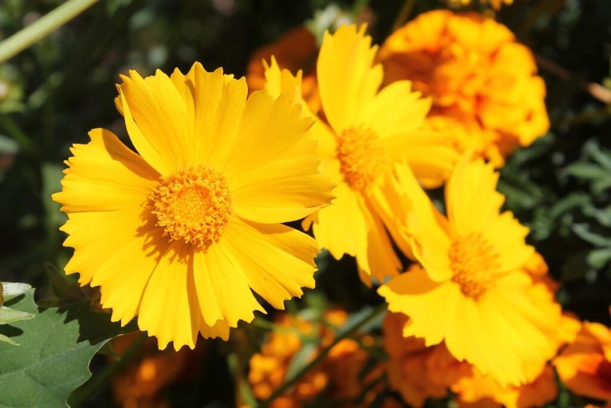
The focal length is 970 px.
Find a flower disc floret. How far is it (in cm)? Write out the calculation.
Position in the image: (193, 205)
Endpoints: (166, 176), (221, 236)
Size in pixels = sqrt((221 - 166)^2 + (236 - 176)^2) = 81 px
Physical size: about 1.5 cm
Depth = focal length * physical size / size in pixels = 970 * 1.5 / 81 = 18.0 cm
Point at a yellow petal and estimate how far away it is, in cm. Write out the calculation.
Position in the image: (425, 228)
Endpoints: (403, 164), (443, 279)
Size in pixels = sqrt((443 - 403)^2 + (279 - 164)^2) = 122 px
Physical size: about 2.5 cm
Depth = focal length * physical size / size in pixels = 970 * 2.5 / 122 = 19.9 cm
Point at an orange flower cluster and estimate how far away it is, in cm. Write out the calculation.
Position in the image: (471, 80)
Endpoints: (404, 26), (540, 135)
Size in pixels = sqrt((540 - 404)^2 + (135 - 26)^2) = 174 px
Physical size: about 4.2 cm
Depth = focal length * physical size / size in pixels = 970 * 4.2 / 174 = 23.4 cm
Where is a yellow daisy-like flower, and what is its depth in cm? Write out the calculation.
Position in the image: (195, 205)
Endpoints: (126, 322), (256, 92)
Size in pixels = sqrt((256 - 126)^2 + (322 - 92)^2) = 264 px
Physical size: about 4.8 cm
Depth = focal length * physical size / size in pixels = 970 * 4.8 / 264 = 17.6 cm
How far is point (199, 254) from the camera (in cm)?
17.8
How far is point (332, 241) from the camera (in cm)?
18.6
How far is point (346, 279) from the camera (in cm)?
28.5
